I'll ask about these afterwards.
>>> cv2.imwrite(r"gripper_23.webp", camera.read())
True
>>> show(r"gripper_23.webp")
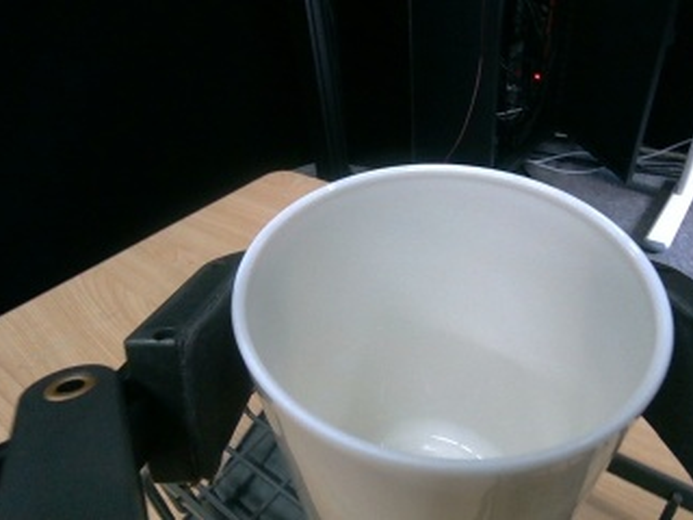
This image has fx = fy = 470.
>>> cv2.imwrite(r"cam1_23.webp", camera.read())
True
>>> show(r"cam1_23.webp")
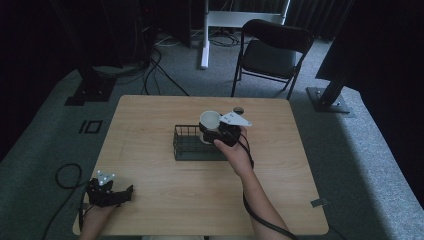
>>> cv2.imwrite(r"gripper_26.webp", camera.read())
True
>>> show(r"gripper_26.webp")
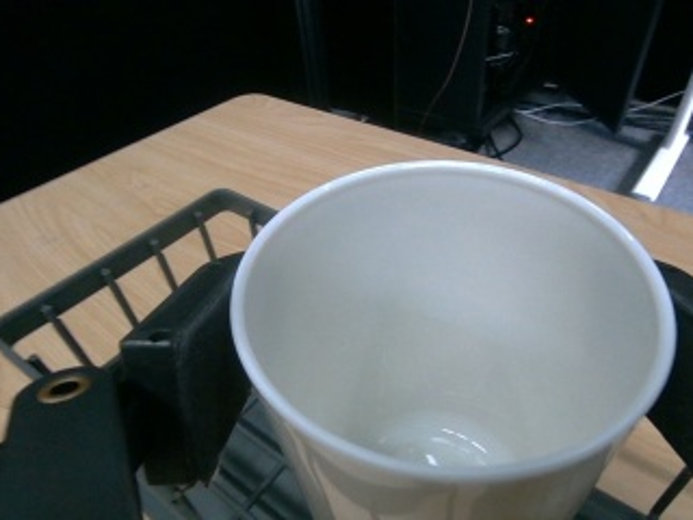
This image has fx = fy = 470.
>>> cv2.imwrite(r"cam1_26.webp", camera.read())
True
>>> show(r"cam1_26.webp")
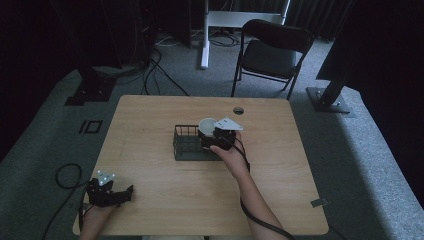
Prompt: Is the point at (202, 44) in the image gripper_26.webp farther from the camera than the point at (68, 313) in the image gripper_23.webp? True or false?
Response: True

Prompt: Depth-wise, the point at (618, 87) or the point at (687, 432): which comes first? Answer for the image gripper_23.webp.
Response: The point at (687, 432)

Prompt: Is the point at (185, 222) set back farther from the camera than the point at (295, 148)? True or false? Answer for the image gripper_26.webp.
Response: False

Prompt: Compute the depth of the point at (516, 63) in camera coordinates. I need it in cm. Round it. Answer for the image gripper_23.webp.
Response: 161 cm

